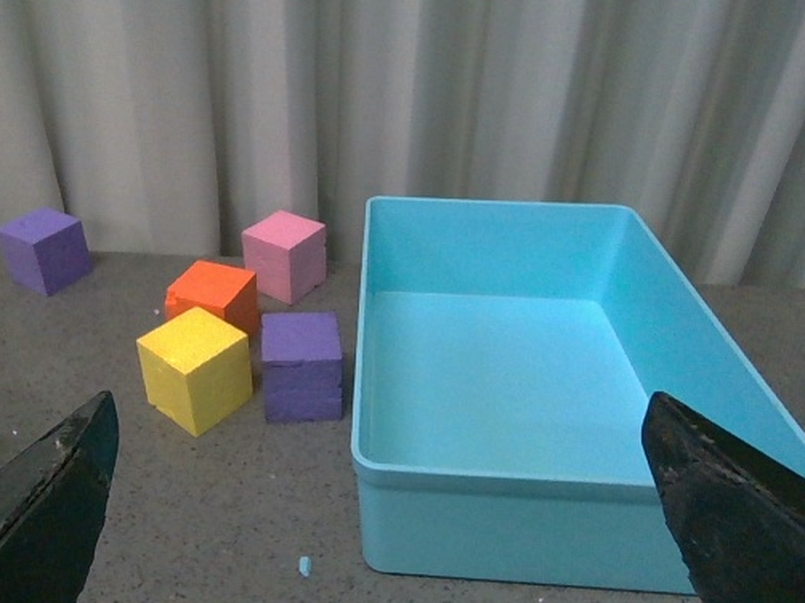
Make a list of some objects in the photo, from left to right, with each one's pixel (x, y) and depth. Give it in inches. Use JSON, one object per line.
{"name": "yellow cube", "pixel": [196, 369], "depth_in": 17.5}
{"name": "orange cube", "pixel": [226, 292], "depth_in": 20.8}
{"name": "pink cube", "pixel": [287, 254], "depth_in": 23.7}
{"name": "purple cube", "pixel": [302, 360], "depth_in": 17.9}

